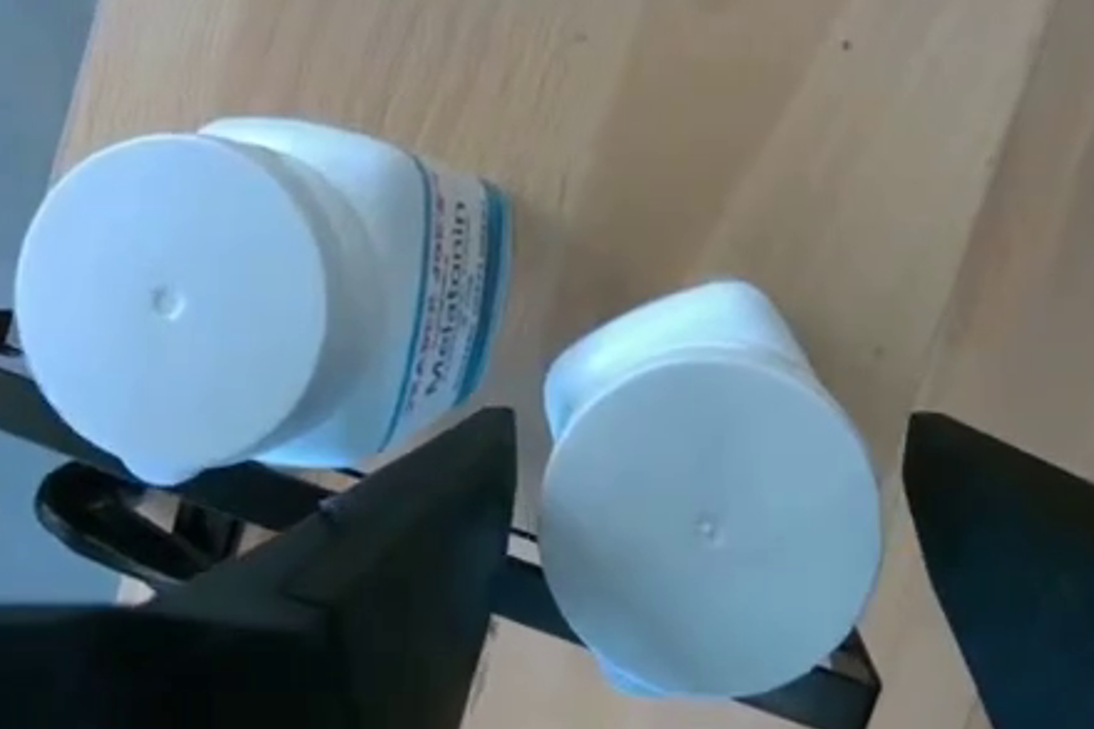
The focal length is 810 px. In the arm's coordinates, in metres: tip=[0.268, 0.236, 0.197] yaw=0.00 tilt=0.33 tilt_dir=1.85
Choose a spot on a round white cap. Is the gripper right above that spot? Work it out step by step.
Round white cap: pixel (707, 516)
Where the gripper would land: (728, 451)
Error right in the image ~ -0.002 m
Error up in the image ~ -0.002 m
Image right, in the arm's axes = (cos(yaw), sin(yaw)) = (cos(0.00), sin(0.00)) = (1.000, 0.000)
Image up, in the arm's axes = (-sin(yaw), cos(yaw)) = (0.000, 1.000)
Move = error right * image right + error up * image up = -0.002 * (1.000, 0.000) + (-0.002) * (0.000, 1.000) = (-0.002, -0.002) m
New position = tip + move = (0.268, 0.236) + (-0.002, -0.002) = (0.266, 0.234) m
Distance to move = sqrt((-0.002)**2 + (-0.002)**2) = 0.003 m
Lined up (within 0.02 m)? 0.003 < 0.02, so yes
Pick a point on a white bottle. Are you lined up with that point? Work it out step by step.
White bottle: pixel (259, 282)
Where the gripper would land: (728, 451)
Error right in the image ~ -0.053 m
Error up in the image ~ 0.023 m
Image right, in the arm's axes = (cos(yaw), sin(yaw)) = (cos(0.00), sin(0.00)) = (1.000, 0.000)
Image up, in the arm's axes = (-sin(yaw), cos(yaw)) = (0.000, 1.000)
Move = error right * image right + error up * image up = -0.053 * (1.000, 0.000) + 0.023 * (0.000, 1.000) = (-0.053, 0.023) m
New position = tip + move = (0.268, 0.236) + (-0.053, 0.023) = (0.215, 0.259) m
Distance to move = sqrt((-0.053)**2 + 0.023**2) = 0.058 m
Lined up (within 0.02 m)? 0.058 >= 0.02, so no
